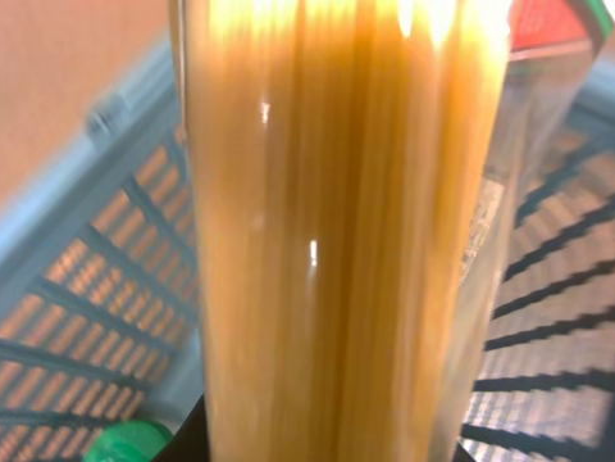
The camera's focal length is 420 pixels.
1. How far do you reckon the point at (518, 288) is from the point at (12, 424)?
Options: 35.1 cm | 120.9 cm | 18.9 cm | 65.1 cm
35.1 cm
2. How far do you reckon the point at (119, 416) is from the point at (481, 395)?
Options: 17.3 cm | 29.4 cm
29.4 cm
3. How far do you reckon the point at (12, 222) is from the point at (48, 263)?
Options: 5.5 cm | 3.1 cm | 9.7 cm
3.1 cm
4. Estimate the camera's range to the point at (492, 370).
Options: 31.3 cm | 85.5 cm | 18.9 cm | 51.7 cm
31.3 cm
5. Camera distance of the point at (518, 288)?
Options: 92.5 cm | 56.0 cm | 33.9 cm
33.9 cm
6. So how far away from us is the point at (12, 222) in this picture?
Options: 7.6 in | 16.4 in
7.6 in
